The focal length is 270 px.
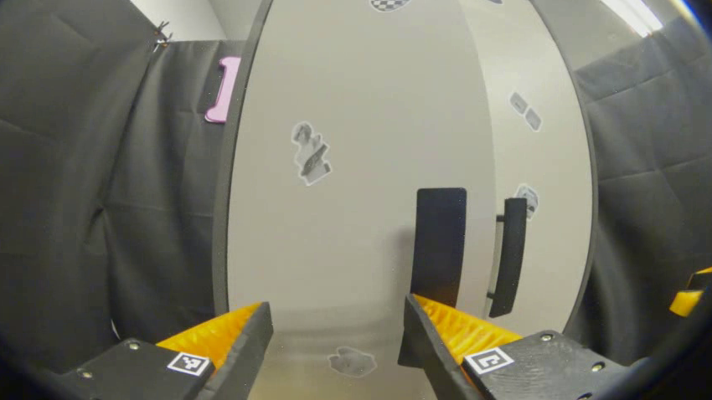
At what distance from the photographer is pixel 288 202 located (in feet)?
0.828

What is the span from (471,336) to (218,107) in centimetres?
105.8

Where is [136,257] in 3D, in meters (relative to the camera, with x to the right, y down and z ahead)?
(-0.759, 0.265, 0.692)

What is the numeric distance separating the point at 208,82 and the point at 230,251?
3.102 ft

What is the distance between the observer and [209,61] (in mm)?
855

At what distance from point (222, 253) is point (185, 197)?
0.679m

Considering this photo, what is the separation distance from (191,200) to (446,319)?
0.910 metres

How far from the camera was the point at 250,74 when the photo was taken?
0.944 feet

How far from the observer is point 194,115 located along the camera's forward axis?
831 mm

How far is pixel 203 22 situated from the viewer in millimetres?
1717

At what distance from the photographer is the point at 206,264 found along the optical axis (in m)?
0.786

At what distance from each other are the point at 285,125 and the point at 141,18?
1246 millimetres

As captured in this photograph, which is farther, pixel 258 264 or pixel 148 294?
pixel 148 294

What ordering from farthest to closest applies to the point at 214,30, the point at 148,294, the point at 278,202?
the point at 214,30, the point at 148,294, the point at 278,202

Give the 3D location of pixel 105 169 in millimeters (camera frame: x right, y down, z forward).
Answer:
(-882, -87, 637)

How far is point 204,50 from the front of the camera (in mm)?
848

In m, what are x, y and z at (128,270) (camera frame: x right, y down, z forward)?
(-0.795, 0.328, 0.674)

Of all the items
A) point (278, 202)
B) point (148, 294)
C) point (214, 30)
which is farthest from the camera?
point (214, 30)

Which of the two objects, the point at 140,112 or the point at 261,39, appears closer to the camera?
the point at 261,39

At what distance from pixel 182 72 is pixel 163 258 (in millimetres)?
847

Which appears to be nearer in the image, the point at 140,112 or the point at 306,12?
the point at 306,12

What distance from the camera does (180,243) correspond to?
76.3cm

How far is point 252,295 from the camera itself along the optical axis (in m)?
0.256
